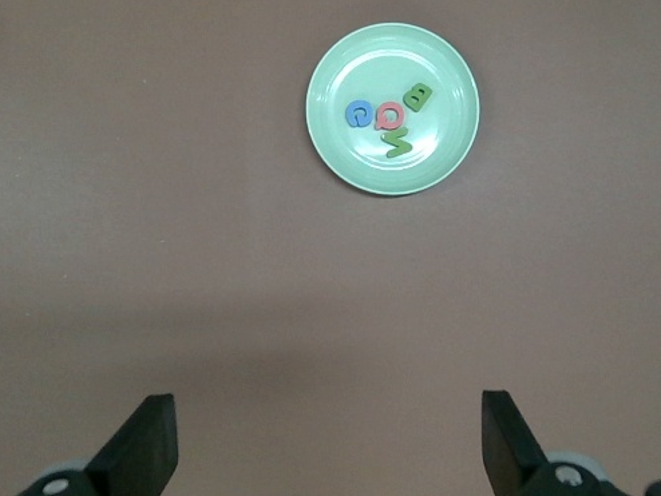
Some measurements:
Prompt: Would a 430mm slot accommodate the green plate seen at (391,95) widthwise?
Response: Yes

